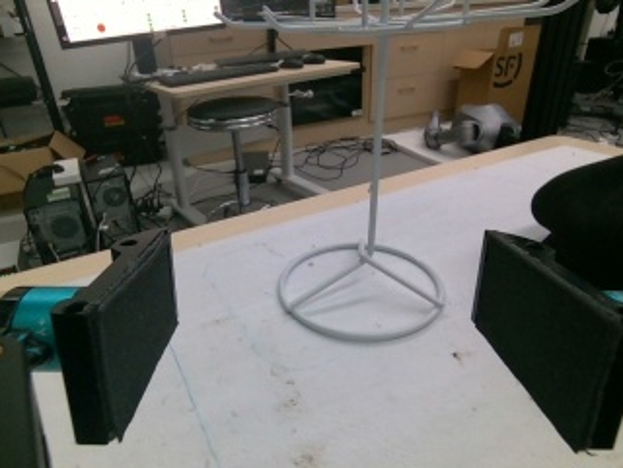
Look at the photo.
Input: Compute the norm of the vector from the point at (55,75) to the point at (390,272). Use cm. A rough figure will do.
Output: 313 cm
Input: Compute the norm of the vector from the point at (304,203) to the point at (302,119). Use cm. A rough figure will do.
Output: 253 cm
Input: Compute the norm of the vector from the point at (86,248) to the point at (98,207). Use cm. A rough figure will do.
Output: 23 cm
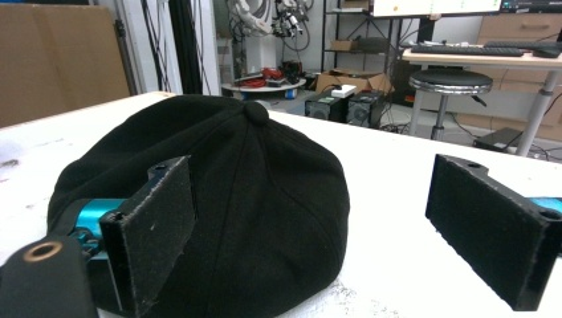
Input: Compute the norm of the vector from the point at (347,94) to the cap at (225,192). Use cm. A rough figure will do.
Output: 172 cm
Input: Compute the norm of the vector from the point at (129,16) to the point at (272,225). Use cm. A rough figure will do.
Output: 212 cm
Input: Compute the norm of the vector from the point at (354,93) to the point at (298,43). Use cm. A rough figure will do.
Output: 194 cm
